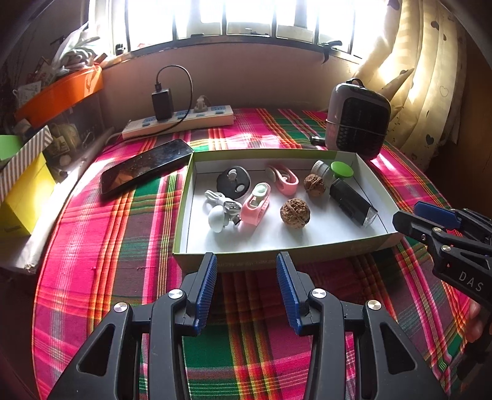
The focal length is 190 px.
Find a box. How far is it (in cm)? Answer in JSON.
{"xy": [351, 241], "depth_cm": 14.2}
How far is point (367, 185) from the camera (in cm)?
22.7
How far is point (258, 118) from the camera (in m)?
0.411
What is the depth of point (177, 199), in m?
0.222
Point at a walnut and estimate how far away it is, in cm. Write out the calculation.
Pixel: (294, 213)
Endpoints: (285, 202), (306, 223)
Span in the image = √((306 - 285)² + (223 - 202)²) = 30 px
Actual span ≈ 2.9 cm
Depth = focal length · actual span / span in the image = 190 · 2.9 / 30 = 18.4 cm
